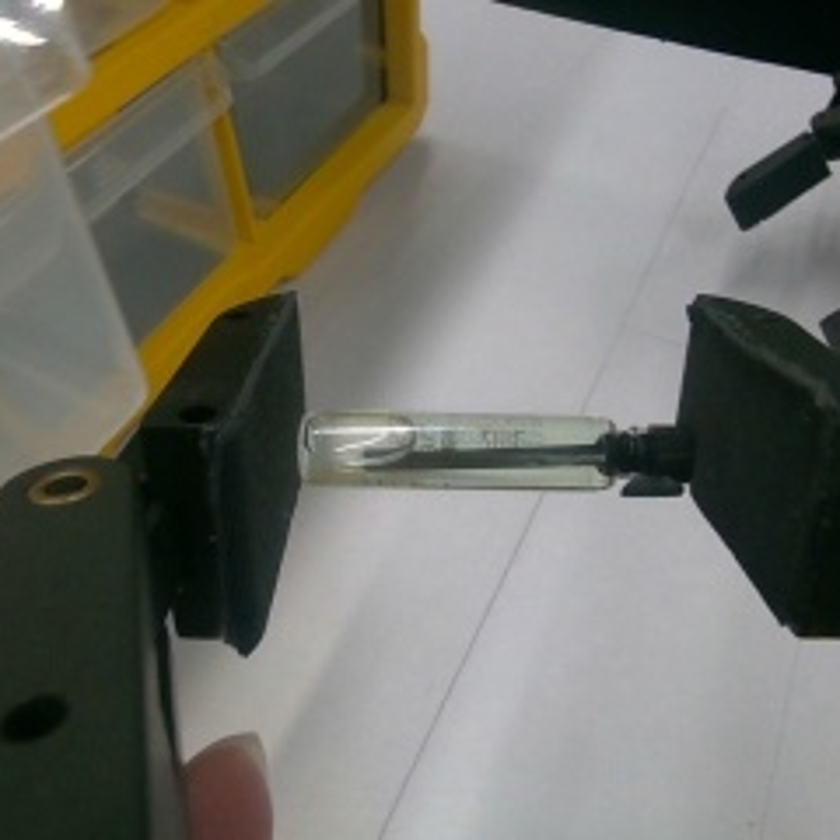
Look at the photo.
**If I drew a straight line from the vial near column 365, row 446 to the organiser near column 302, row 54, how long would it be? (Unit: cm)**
25.9 centimeters.

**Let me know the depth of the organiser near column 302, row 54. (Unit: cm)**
30.1 centimeters.

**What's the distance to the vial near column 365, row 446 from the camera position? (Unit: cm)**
9.5 centimeters.

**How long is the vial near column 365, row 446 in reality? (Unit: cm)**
3.8 centimeters.

